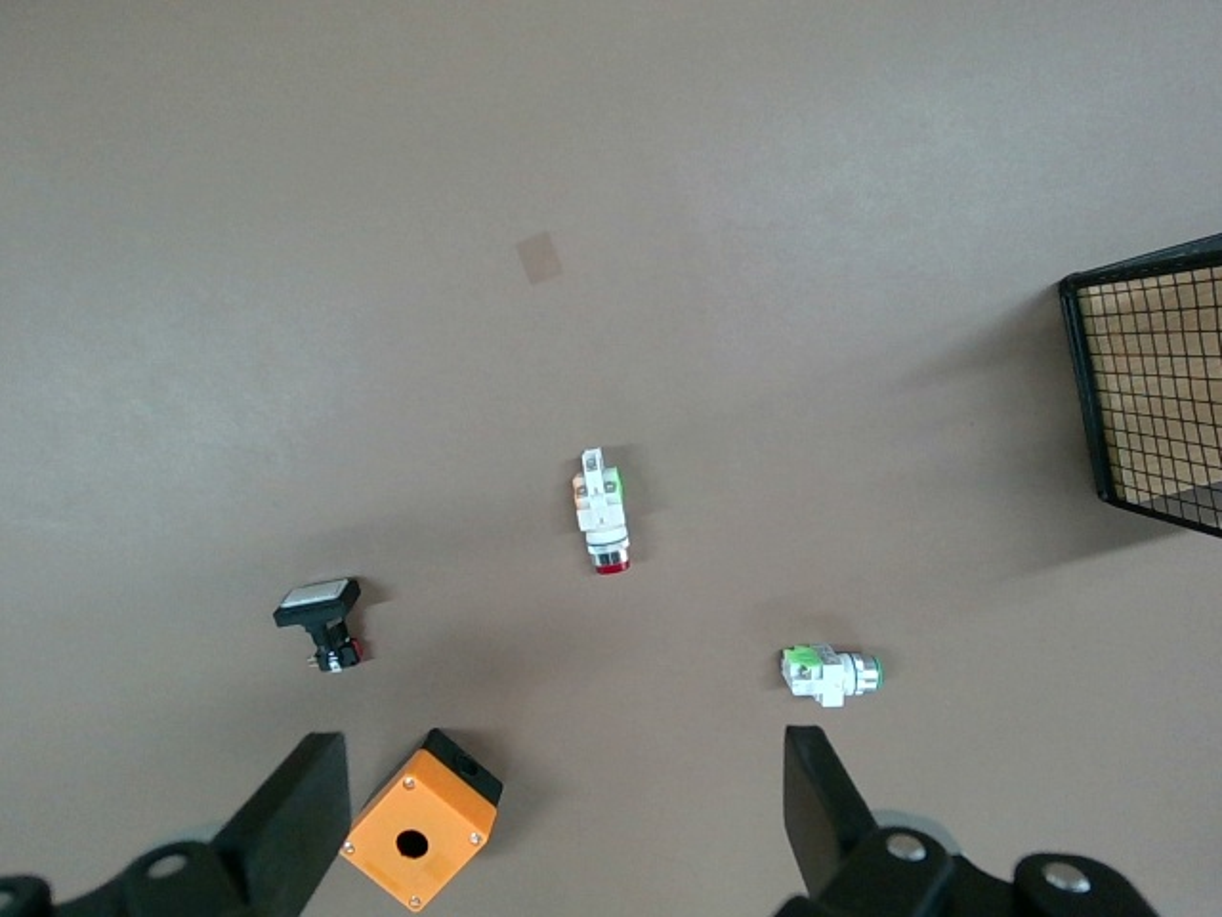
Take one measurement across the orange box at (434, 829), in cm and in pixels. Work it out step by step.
Physical size ≈ 7.7 cm
Edges: (383, 786), (470, 860)
Size in the image = √((470 - 383)² + (860 - 786)²) = 114 px
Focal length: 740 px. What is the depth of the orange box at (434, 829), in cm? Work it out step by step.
Depth = focal length × physical size / size in the image = 740 × 7.7 / 114 = 50.0 cm
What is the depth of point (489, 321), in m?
0.499
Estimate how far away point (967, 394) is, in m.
0.502
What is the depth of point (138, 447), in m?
0.518
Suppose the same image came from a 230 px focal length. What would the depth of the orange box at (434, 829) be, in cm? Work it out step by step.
Depth = focal length × physical size / size in the image = 230 × 7.7 / 114 = 15.5 cm
